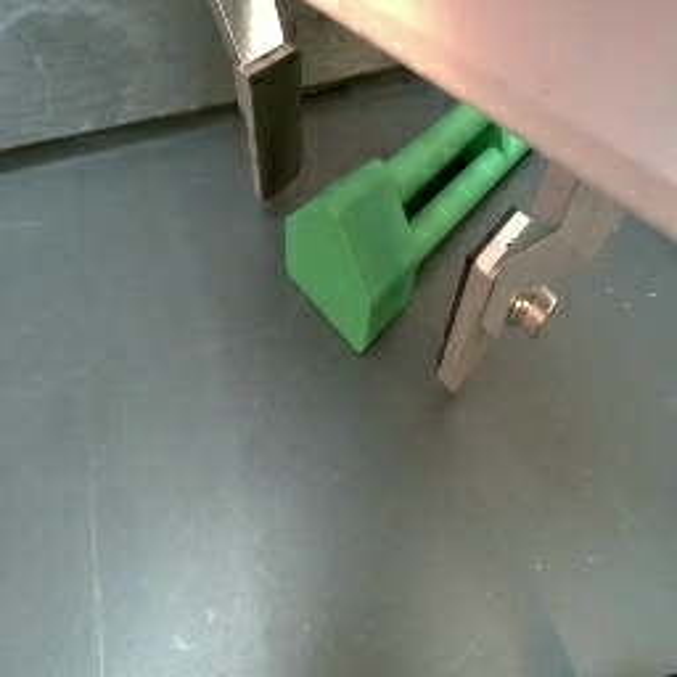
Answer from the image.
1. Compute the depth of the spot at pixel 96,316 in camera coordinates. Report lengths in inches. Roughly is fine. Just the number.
6
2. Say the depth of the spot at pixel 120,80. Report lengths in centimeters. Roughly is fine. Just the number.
18
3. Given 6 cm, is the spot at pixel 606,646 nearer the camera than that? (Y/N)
N
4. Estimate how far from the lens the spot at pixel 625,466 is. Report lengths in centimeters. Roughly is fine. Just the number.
13
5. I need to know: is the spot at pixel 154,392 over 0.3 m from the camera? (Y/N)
N
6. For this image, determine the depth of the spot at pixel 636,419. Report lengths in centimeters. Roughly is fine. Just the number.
14
